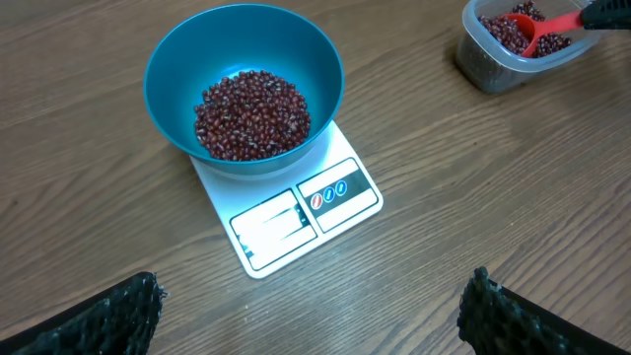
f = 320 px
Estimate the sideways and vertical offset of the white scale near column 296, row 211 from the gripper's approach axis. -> left 20 millimetres and down 95 millimetres
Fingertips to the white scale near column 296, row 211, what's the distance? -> around 219 millimetres
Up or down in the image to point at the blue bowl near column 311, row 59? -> up
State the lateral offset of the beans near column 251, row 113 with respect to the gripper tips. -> left 63 millimetres
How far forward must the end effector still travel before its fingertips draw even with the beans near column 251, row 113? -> around 239 millimetres
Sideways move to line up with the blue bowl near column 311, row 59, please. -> left 6 millimetres
